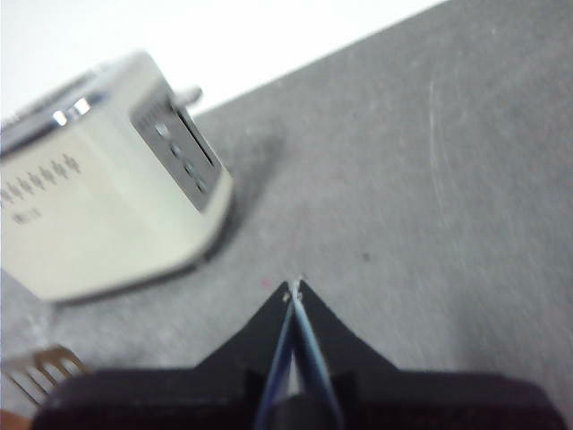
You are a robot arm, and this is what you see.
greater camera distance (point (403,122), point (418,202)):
point (403,122)
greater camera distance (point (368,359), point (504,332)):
point (504,332)
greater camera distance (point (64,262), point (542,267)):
point (64,262)
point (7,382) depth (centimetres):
39.6
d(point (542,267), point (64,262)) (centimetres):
40.0
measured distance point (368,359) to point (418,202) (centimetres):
26.6
